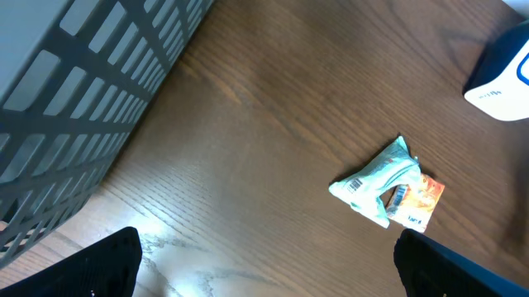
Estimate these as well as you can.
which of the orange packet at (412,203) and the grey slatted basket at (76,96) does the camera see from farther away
orange packet

